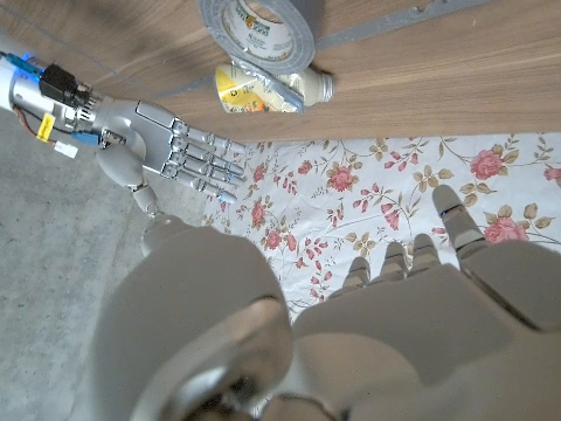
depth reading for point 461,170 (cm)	43.7
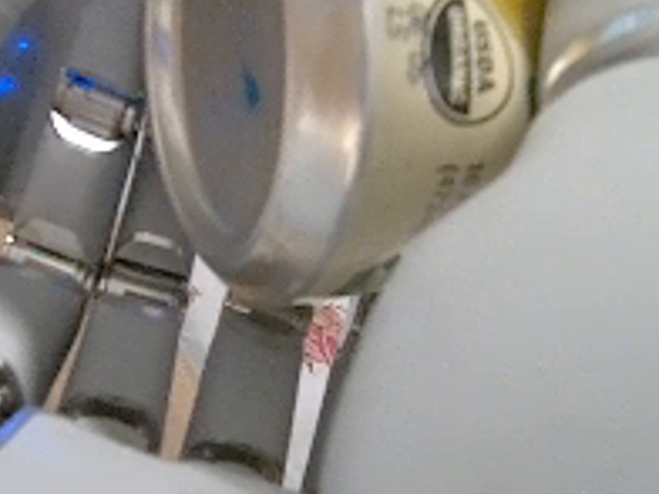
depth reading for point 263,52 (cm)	9.4
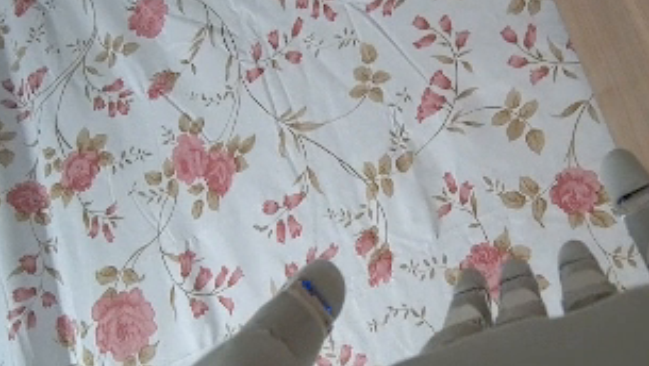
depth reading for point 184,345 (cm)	59.5
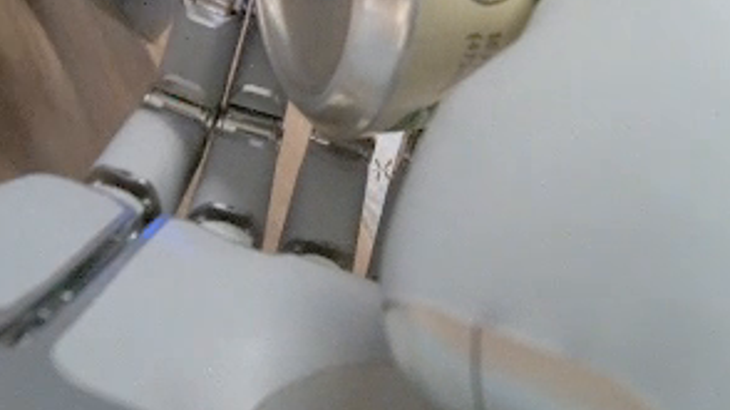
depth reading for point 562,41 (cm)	6.3
